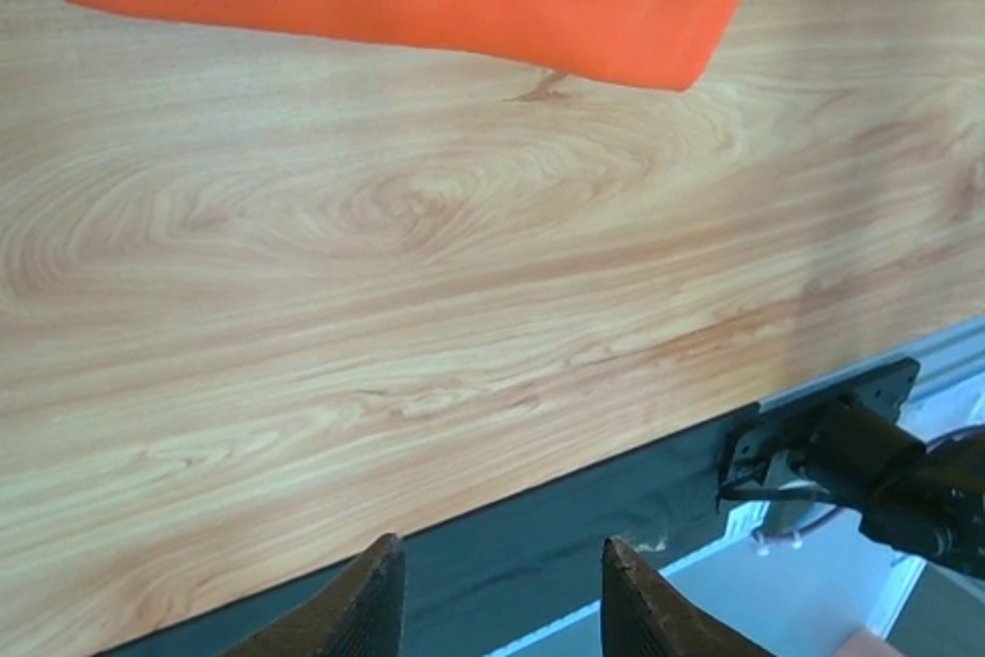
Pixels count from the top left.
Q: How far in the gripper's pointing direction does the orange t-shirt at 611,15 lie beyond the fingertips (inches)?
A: 8.0
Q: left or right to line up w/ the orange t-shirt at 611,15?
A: right
